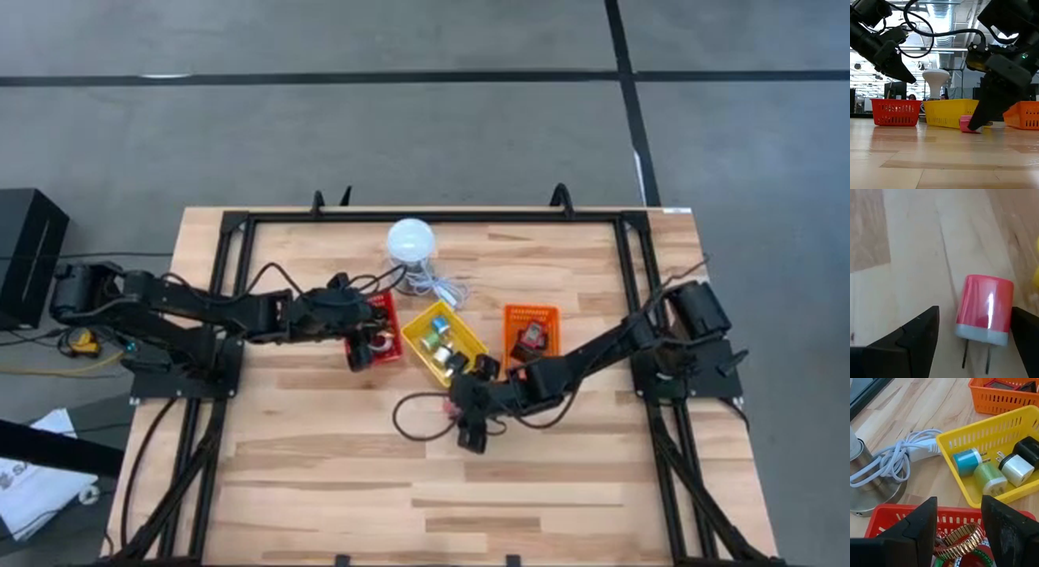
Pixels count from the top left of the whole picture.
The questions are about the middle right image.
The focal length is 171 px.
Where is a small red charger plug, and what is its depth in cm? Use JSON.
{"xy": [985, 309], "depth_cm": 9.0}
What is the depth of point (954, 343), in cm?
11.1
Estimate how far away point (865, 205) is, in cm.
15.0
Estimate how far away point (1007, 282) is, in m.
0.096
